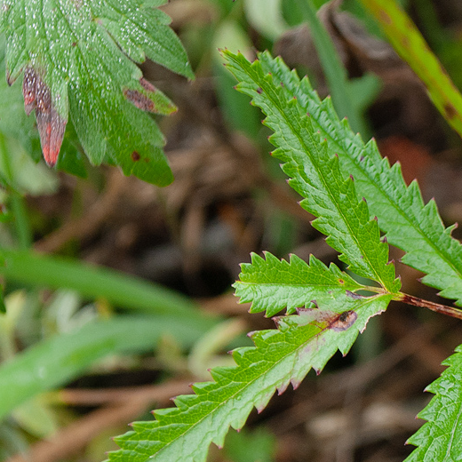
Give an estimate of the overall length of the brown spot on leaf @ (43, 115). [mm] 16 millimetres.
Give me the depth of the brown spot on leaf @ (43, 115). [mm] 147 millimetres.
